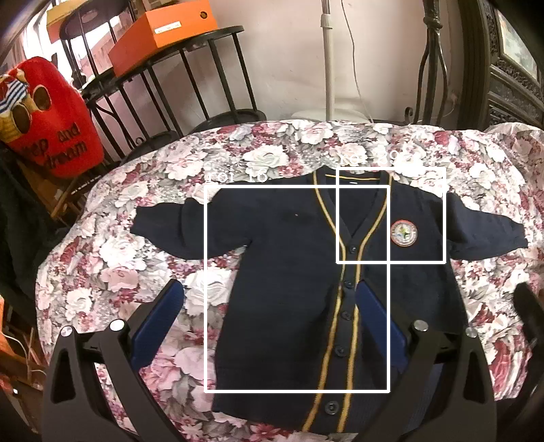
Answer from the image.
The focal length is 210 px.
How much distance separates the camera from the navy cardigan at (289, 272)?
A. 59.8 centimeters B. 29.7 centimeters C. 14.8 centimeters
B
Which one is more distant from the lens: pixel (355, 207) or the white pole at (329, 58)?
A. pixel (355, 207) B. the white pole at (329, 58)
B
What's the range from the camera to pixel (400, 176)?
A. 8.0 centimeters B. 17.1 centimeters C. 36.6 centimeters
C
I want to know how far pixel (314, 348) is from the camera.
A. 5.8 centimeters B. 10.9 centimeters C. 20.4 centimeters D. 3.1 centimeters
C
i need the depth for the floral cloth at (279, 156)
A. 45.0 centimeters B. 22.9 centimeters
A
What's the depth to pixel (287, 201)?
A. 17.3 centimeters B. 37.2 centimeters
B
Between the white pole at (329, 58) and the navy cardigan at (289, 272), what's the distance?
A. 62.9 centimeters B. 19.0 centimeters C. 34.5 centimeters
A
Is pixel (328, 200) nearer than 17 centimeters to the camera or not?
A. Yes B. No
B
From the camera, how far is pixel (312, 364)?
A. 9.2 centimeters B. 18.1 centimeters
B
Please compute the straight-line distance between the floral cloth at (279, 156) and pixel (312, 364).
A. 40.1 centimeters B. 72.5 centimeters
A
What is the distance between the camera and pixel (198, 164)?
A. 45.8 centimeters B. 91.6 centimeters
A
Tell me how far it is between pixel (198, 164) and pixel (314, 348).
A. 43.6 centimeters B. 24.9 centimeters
A
